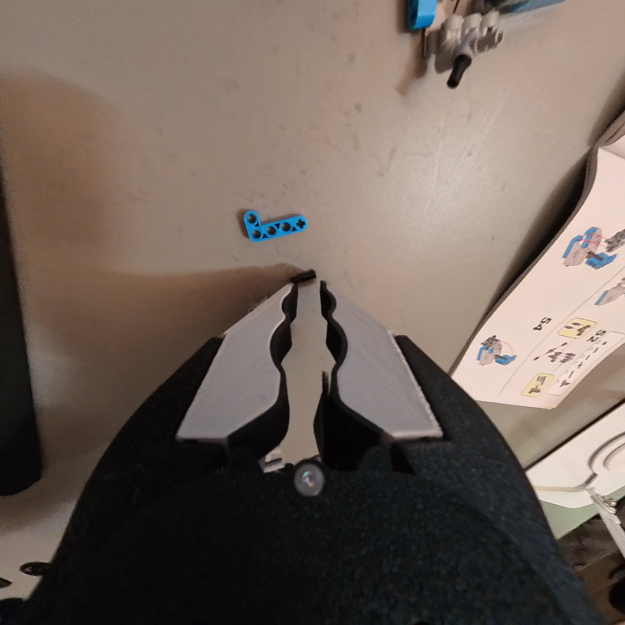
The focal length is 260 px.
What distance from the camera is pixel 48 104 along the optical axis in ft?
0.363

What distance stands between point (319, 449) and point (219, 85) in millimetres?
248

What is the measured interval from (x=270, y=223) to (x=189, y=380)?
0.096m

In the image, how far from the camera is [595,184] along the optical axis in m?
0.139

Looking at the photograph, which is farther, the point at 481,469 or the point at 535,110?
the point at 535,110

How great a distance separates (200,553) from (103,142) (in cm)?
15.9

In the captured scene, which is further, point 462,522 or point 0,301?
point 0,301

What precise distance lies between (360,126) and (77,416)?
10.40 inches

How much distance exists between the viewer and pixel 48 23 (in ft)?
0.327

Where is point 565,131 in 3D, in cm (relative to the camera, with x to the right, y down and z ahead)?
(13.2, -9.4, 13.7)

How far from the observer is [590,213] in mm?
145

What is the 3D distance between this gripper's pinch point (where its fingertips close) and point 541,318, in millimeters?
171

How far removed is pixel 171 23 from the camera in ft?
0.339

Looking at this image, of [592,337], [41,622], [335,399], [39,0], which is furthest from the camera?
[592,337]

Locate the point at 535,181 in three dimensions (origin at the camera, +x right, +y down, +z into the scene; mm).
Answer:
(126, -74, 148)

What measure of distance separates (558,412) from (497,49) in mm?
298

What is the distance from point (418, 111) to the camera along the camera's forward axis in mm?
126

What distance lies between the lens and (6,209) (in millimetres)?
127

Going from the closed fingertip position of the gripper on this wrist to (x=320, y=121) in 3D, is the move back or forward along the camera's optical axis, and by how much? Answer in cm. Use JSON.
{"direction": "back", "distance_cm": 2.8}

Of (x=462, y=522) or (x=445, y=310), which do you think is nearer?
(x=462, y=522)

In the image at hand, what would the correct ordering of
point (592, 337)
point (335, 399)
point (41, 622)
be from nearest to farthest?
point (41, 622), point (335, 399), point (592, 337)

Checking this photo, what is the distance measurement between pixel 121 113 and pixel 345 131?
0.328 ft

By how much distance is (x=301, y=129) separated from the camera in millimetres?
125

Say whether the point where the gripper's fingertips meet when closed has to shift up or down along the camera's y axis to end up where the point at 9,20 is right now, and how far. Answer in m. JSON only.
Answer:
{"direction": "up", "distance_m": 0.094}

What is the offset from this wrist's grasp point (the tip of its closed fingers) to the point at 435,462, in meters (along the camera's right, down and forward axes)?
(0.028, 0.048, -0.094)

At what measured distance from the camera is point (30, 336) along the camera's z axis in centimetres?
15.9

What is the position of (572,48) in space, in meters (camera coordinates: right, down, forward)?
(0.119, -0.122, 0.120)
